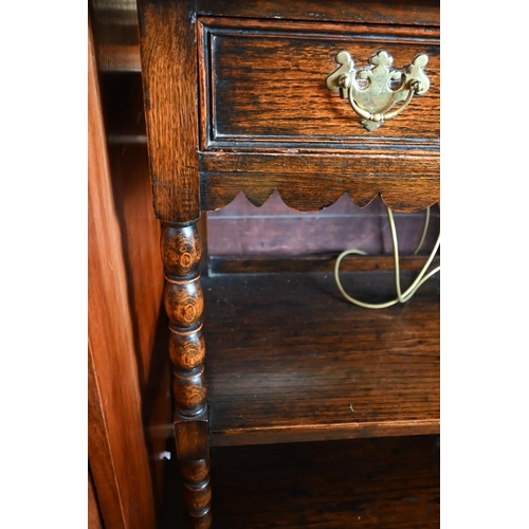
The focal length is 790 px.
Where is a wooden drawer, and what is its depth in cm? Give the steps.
Location: (297, 92)
Edges: (202, 81), (437, 92)
Apparent span = √((437 − 202)² + (92 − 81)²) = 235 px
Actual span ≈ 21.4 cm
Depth = focal length × actual span ÷ apparent span = 790 × 21.4 ÷ 235 = 71.9 cm
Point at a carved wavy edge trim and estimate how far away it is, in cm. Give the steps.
Location: (329, 197)
Edges: (202, 203), (439, 197)
Apparent span = √((439 − 202)² + (203 − 197)²) = 237 px
Actual span ≈ 23.2 cm
Depth = focal length × actual span ÷ apparent span = 790 × 23.2 ÷ 237 = 77.3 cm
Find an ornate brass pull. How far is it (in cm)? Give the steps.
Location: (378, 86)
Edges: (327, 87), (429, 84)
Apparent span = √((429 − 327)² + (87 − 84)²) = 102 px
Actual span ≈ 9.3 cm
Depth = focal length × actual span ÷ apparent span = 790 × 9.3 ÷ 102 = 72.0 cm
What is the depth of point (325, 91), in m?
0.730
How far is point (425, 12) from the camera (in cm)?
71.7
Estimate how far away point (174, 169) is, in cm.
73.0
